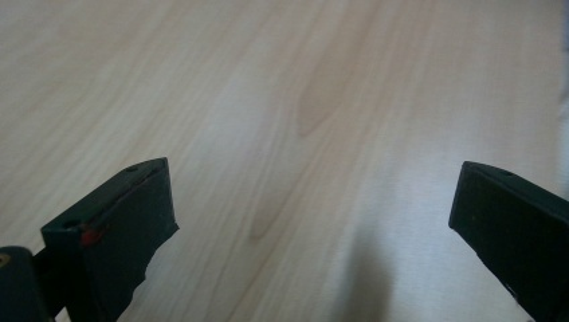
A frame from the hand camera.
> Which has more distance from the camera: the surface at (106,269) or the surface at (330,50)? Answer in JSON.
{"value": "surface at (330,50)"}
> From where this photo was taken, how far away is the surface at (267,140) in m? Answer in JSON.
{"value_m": 0.155}
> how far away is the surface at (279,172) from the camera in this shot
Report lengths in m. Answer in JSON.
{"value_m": 0.147}
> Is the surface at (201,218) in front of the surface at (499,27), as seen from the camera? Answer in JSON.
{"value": true}
